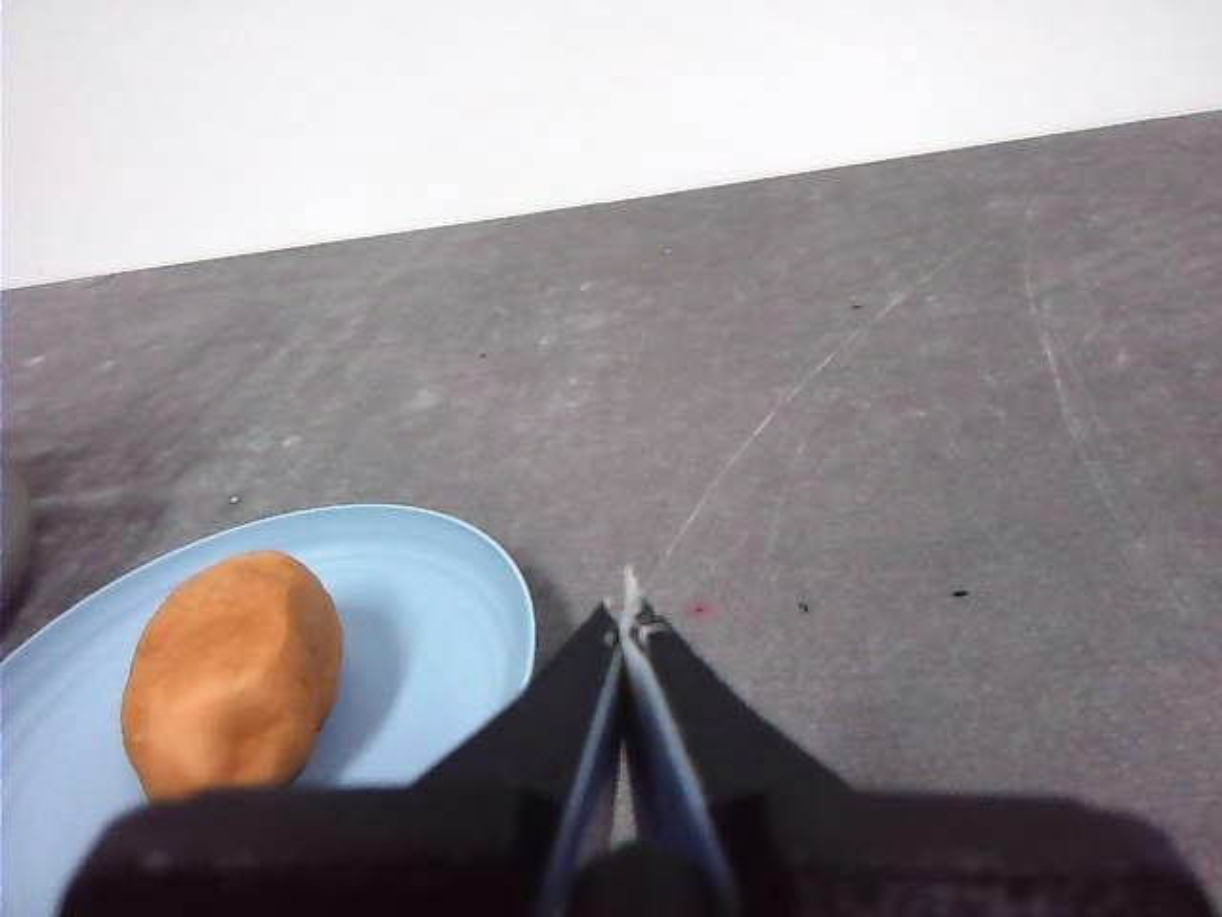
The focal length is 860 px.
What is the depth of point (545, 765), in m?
0.082
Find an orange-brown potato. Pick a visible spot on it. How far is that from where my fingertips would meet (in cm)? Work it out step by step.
Where the fingertips would meet: at (625, 622), depth ≈ 13.4 cm
Orange-brown potato: at (235, 663), depth ≈ 24.4 cm
Ahead = object depth - fingertip depth = 24.4 - 13.4 = 11.0 cm
Right of the fingertips ≈ -11.0 cm
Down from the fingertips ≈ 3.3 cm
Distance = √(ahead² + right² + down²) = √(11.0² + (-11.0)² + 3.3²) = 15.9 cm
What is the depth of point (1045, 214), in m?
0.566
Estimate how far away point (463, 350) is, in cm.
54.1
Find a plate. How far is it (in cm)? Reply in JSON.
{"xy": [430, 597], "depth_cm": 33.4}
